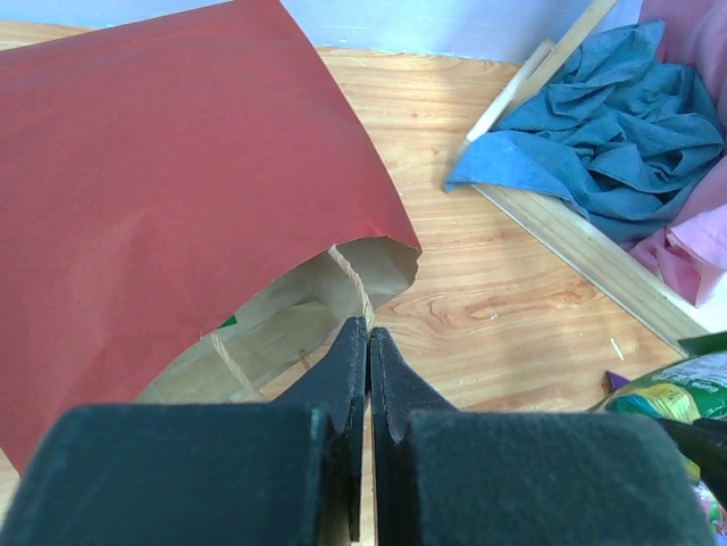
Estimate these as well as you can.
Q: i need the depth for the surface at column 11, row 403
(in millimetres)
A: 186
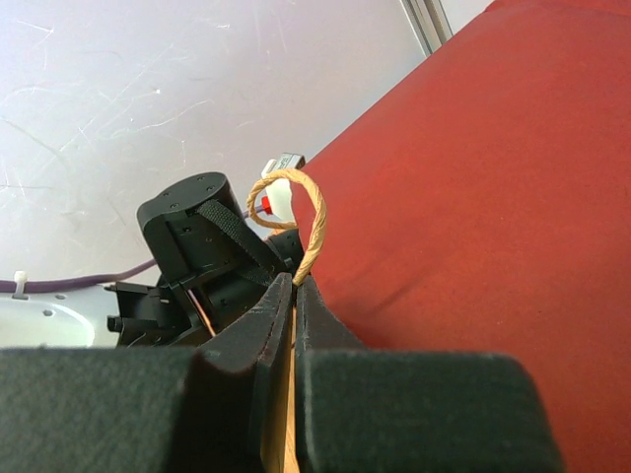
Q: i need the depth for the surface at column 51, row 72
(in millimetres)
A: 404
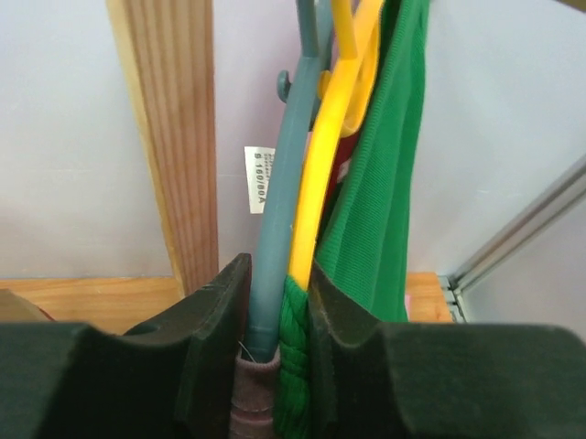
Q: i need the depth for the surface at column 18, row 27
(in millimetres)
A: 264
